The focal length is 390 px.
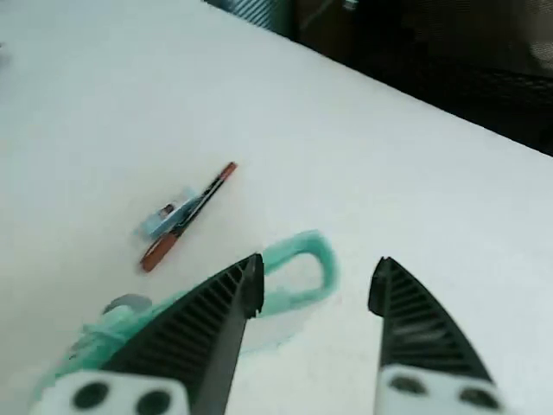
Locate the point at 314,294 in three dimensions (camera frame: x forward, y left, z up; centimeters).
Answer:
(36.8, -2.7, -8.2)

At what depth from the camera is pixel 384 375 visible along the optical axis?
3.15 inches

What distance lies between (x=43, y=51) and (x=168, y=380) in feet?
1.921

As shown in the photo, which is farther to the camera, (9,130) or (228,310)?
(9,130)

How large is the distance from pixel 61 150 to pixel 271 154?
237 millimetres

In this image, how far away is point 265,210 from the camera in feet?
1.344

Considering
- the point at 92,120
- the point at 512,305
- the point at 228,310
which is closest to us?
the point at 228,310

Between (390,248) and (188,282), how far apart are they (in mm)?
202

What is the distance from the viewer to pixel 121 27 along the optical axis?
54.2 cm

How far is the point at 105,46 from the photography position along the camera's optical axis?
1.718 ft

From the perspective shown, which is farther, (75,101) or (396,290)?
(75,101)

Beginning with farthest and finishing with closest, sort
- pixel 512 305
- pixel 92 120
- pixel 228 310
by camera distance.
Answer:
pixel 92 120 → pixel 512 305 → pixel 228 310

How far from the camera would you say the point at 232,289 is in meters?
0.114

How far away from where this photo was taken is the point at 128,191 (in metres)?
0.418

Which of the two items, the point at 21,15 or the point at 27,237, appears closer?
the point at 27,237

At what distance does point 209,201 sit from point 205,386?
342 mm

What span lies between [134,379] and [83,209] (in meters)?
0.379

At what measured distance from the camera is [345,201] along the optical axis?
1.366 ft

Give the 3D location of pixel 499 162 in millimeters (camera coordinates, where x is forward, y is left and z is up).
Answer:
(443, -243, 51)

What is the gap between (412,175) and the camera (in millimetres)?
433

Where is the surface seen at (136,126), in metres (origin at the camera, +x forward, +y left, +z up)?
(0.460, 0.175, 0.096)

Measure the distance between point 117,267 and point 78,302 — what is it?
4.4cm

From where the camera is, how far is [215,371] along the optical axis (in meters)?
0.089
